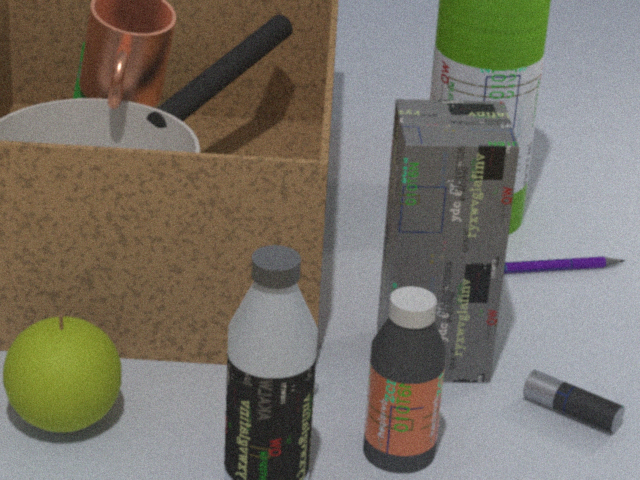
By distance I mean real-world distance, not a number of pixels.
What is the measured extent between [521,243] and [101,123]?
1.179ft

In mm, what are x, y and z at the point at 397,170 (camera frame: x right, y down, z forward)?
(53, -48, 1179)

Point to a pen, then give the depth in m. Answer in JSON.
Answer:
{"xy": [559, 264], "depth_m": 1.377}

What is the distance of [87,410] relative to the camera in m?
1.134

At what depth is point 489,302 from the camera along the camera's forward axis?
1206mm

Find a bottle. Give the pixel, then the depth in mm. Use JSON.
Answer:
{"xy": [405, 385], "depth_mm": 1109}

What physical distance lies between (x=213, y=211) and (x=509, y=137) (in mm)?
209

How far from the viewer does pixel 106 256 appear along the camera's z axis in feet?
3.939

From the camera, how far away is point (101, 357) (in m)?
1.137

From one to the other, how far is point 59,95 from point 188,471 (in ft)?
1.799

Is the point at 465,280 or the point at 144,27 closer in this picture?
the point at 465,280

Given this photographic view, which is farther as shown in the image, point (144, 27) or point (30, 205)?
point (144, 27)

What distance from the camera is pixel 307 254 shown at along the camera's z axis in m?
1.194

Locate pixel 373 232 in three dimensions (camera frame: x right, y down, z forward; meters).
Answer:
(0.044, -0.006, 1.420)

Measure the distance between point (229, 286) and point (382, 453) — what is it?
16.7 centimetres

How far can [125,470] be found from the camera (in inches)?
44.61

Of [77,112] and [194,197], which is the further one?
[77,112]

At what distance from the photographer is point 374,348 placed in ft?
3.663

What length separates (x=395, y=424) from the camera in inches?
44.32
